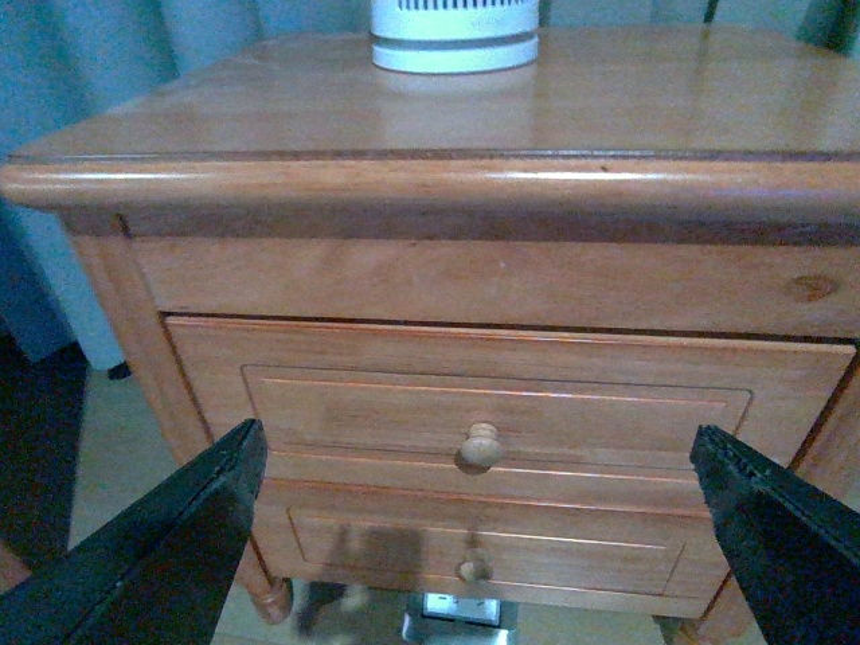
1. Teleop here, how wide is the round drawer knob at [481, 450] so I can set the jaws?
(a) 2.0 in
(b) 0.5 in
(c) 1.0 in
(c)
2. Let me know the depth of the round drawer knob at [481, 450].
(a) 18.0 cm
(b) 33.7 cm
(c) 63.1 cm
(b)
